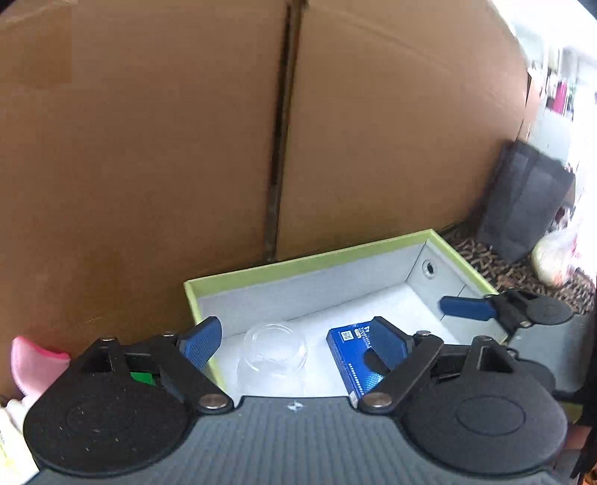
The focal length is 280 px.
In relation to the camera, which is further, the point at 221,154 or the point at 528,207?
the point at 528,207

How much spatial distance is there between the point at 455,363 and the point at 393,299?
25.3 centimetres

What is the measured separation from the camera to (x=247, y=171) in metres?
0.182

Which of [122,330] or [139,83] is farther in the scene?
[122,330]

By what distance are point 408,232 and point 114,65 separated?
1.249ft

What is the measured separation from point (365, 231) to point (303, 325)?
0.404ft

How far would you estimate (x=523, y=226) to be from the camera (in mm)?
396

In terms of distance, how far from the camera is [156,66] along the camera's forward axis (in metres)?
0.108

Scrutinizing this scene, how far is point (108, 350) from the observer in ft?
0.262

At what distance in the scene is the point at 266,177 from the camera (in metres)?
0.194

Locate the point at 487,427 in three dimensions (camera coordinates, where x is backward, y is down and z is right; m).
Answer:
(-0.041, 0.038, 0.042)

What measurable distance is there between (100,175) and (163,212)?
4.9 cm

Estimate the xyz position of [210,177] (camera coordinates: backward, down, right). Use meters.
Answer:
(-0.169, -0.050, -0.055)

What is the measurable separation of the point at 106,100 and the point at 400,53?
0.230 meters

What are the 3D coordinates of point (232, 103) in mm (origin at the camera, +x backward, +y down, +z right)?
(-148, -91, -38)

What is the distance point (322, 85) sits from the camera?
0.562ft

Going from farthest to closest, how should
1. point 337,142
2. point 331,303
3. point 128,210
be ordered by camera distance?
point 331,303 > point 337,142 > point 128,210

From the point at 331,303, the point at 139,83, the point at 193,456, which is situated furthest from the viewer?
the point at 331,303

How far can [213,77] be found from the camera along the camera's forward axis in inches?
5.17

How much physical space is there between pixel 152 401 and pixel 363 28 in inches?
9.68

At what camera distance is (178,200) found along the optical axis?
16.4cm

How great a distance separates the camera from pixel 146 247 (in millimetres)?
167

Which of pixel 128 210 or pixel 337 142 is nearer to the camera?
pixel 128 210
